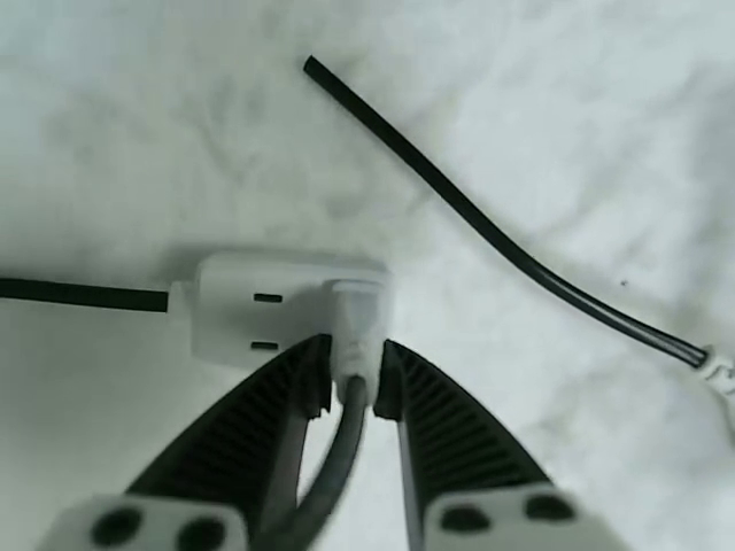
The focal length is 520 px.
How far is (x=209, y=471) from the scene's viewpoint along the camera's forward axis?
3.38 inches

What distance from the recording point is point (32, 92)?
12.3 centimetres

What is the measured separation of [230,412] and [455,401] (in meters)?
0.044

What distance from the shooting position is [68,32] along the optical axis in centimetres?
11.9

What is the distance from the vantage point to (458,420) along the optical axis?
10.0 centimetres

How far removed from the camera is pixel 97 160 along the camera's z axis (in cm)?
12.9

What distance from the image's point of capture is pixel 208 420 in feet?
0.318

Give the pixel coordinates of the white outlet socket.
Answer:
(247,303)

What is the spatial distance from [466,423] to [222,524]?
0.156 feet

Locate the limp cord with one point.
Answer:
(333, 483)

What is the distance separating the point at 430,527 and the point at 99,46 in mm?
123

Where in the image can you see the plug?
(355,333)

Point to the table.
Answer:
(138, 114)

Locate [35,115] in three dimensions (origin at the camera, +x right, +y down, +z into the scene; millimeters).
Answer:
(-83, -39, 125)

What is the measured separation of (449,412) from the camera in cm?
10.2

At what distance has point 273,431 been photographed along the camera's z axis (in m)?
0.095

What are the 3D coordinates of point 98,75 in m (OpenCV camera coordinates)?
(-0.066, -0.047, 0.122)
